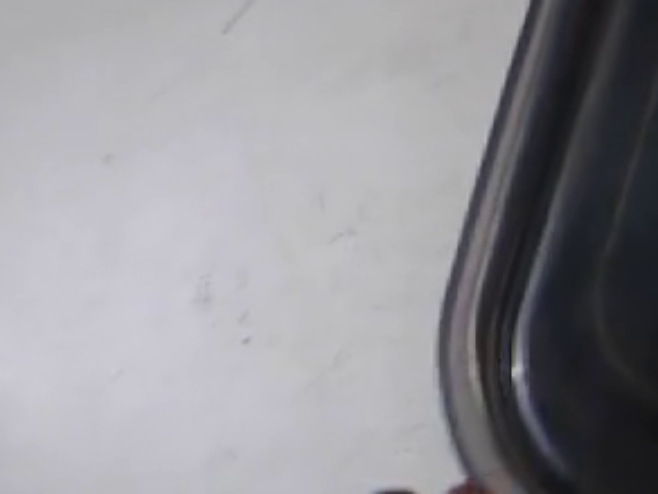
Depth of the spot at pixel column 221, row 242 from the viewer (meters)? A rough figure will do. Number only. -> 0.28
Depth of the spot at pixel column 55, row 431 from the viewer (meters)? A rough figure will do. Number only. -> 0.30
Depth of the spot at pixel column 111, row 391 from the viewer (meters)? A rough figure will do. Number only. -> 0.29
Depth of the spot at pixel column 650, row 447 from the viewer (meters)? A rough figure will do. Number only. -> 0.25
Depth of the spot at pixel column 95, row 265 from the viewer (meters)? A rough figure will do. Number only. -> 0.29
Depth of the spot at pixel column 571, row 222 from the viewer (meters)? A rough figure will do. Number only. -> 0.25
